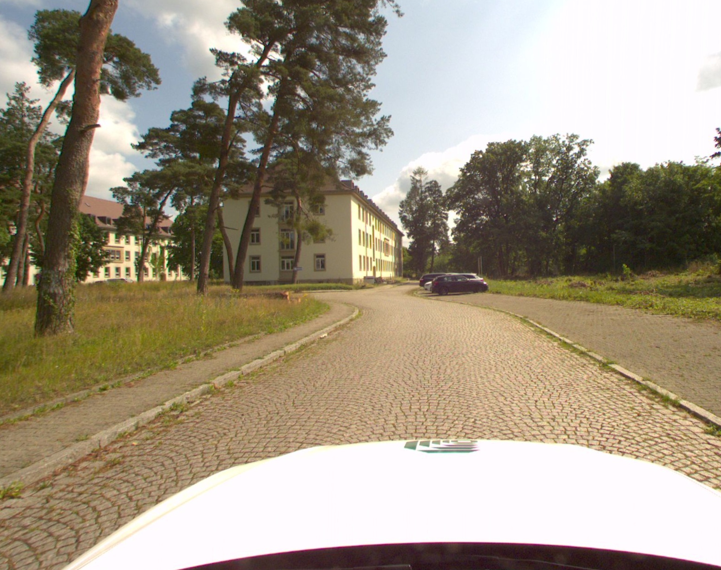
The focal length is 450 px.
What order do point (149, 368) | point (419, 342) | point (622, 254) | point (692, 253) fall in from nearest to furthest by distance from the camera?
point (149, 368) → point (419, 342) → point (692, 253) → point (622, 254)

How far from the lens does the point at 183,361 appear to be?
872cm

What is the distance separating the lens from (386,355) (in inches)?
338

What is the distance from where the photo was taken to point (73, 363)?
736 cm

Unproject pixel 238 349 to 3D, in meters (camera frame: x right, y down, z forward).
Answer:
(-2.50, 1.34, 10.22)

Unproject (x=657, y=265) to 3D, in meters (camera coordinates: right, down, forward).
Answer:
(42.34, -2.63, 58.02)

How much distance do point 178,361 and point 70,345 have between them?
207cm

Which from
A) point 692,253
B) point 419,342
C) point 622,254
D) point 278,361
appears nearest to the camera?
point 278,361

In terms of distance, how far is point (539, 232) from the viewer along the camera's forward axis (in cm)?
6390

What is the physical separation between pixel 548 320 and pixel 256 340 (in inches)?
345

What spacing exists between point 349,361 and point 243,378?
5.84ft

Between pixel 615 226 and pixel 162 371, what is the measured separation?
7980 centimetres

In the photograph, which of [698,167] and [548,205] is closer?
[698,167]

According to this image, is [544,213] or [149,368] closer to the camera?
[149,368]

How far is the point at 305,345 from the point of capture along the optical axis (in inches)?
428

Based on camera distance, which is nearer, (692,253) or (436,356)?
(436,356)

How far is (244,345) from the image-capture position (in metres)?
10.5

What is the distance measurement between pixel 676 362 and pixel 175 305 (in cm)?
1335

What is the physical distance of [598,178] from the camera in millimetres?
69006

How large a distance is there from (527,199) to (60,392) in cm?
6552

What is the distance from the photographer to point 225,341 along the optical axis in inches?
414

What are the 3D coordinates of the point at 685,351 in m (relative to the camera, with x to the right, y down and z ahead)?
(5.94, 1.22, 7.42)

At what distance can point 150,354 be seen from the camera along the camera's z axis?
342 inches
